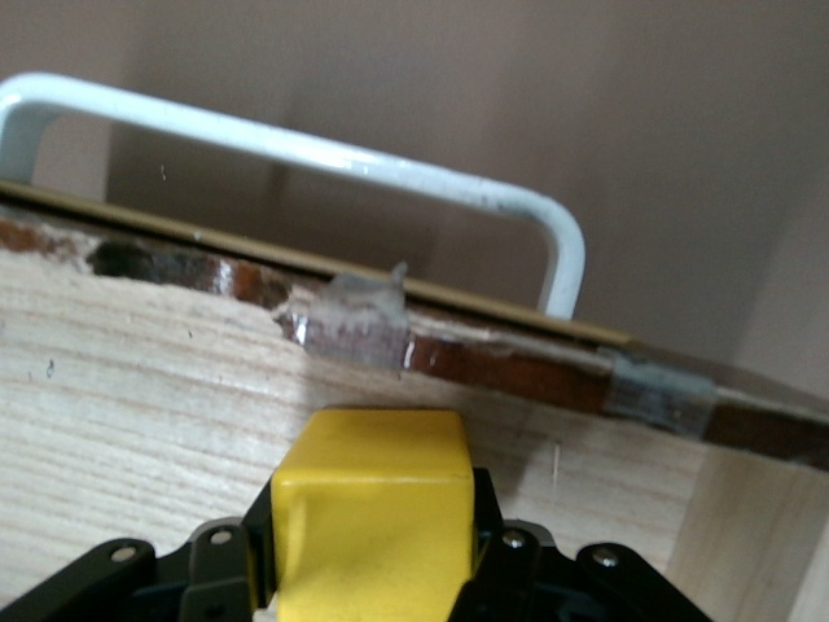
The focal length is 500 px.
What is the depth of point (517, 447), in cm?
17.1
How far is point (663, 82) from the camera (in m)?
0.248
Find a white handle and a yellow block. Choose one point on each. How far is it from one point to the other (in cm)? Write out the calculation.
White handle: pixel (33, 97), depth ≈ 13.4 cm
Yellow block: pixel (372, 489), depth ≈ 12.4 cm
Offset in the image plane ≈ 13.7 cm
Depth offset = 13.4 − 12.4 = 1.0 cm
Distance = √(offset in the image plane² + depth offset²) = √(13.7² + 1.0²) = 13.7 cm
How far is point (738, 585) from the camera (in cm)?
14.0
